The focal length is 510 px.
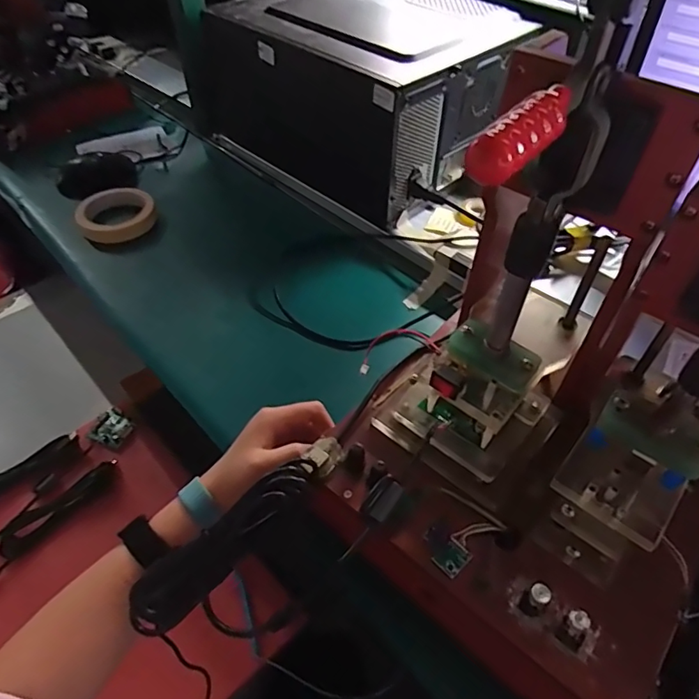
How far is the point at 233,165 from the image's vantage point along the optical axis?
32.44 inches

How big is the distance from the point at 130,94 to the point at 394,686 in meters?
1.003

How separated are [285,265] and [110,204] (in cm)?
25.4

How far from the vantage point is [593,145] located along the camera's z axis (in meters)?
0.241

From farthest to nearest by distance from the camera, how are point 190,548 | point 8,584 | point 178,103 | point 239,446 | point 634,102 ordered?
point 178,103 > point 8,584 > point 239,446 > point 190,548 > point 634,102

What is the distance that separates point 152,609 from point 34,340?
705 millimetres

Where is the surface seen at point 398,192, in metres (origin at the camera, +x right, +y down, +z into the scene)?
(0.060, -0.192, 0.629)

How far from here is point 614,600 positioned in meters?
0.318

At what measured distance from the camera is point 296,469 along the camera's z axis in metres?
0.360

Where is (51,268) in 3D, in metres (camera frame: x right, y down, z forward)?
(-0.590, -0.160, 1.015)

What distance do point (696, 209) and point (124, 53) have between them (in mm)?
1154

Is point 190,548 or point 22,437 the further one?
point 22,437

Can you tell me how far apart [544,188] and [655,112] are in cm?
6.0

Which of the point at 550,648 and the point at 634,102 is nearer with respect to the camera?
the point at 634,102

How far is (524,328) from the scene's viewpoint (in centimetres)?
40.1

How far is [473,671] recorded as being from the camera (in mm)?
641

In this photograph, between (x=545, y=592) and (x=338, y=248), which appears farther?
(x=338, y=248)

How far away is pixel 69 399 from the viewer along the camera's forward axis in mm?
970

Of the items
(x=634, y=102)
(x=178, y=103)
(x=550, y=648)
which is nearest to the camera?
(x=634, y=102)

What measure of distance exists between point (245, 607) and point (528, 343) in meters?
0.417

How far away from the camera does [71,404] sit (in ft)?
3.208

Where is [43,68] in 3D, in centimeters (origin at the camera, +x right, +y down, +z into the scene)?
(-54.0, -49.5, 90.4)

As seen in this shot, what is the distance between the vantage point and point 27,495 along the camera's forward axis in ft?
2.174
